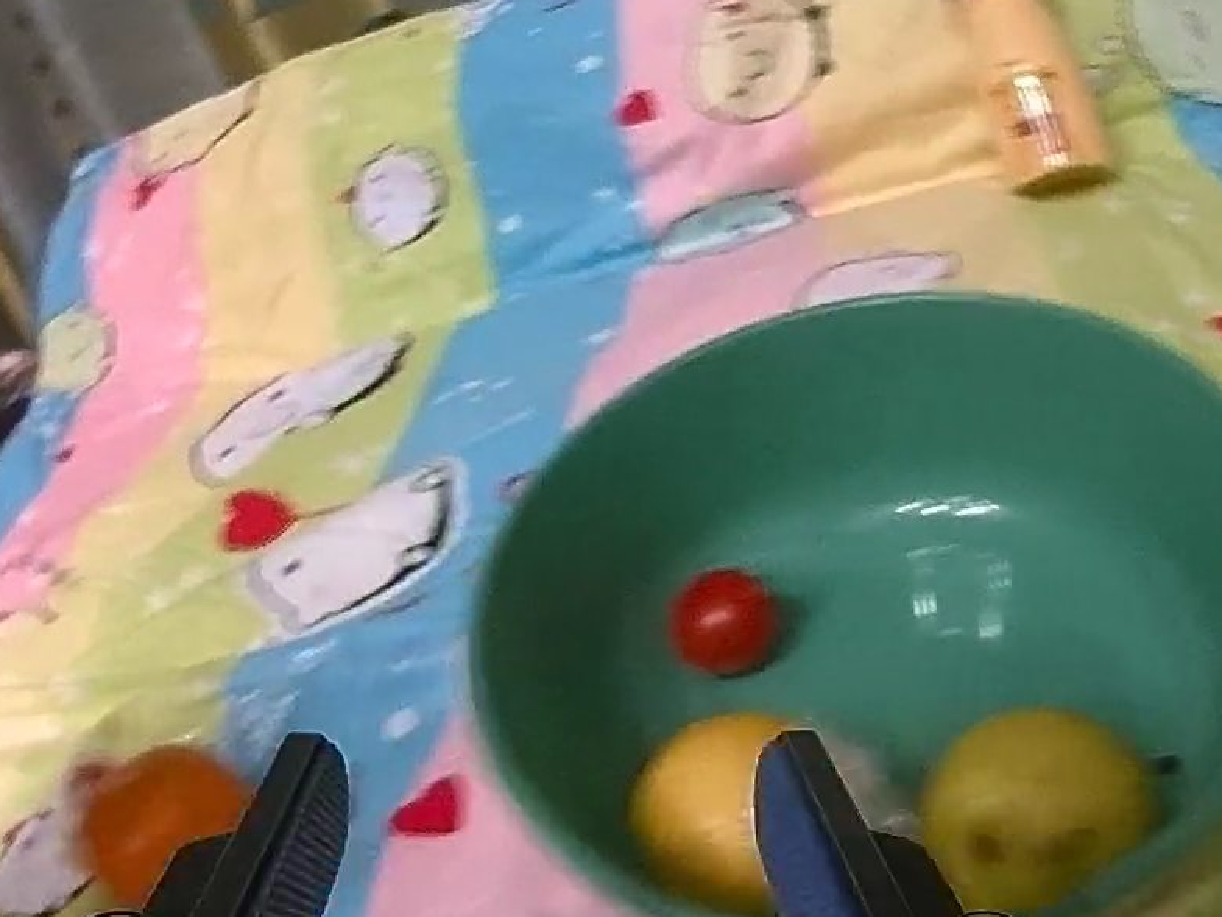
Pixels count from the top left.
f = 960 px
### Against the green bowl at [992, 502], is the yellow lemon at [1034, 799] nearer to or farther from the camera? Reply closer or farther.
closer

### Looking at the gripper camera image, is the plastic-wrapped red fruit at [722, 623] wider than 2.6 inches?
no

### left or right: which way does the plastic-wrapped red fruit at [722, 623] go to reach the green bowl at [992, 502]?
right

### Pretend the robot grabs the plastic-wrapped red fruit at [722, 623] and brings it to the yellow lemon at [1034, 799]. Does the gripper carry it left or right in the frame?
right

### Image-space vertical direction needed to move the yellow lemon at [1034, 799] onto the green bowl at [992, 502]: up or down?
up

